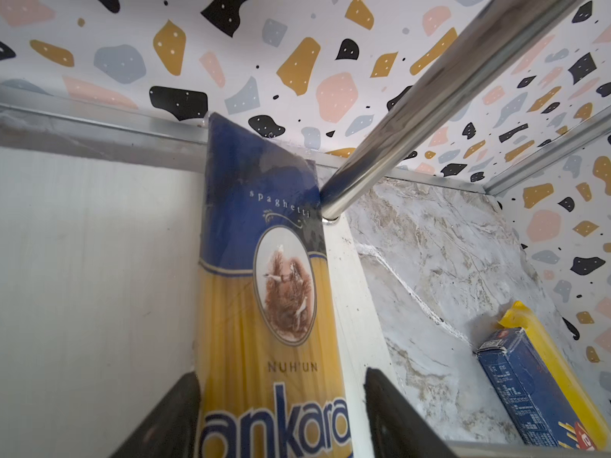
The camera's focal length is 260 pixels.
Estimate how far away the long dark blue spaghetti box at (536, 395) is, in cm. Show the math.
True size: about 6.1 cm
Edges: (508, 413), (556, 383)
Size in the image = sqrt((556 - 508)^2 + (413 - 383)^2) = 57 px
Distance from the camera = focal length * true size / size in the image = 260 * 6.1 / 57 = 27.8 cm
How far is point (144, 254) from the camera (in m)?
0.133
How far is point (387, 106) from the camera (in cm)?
34.5
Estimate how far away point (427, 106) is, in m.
0.119
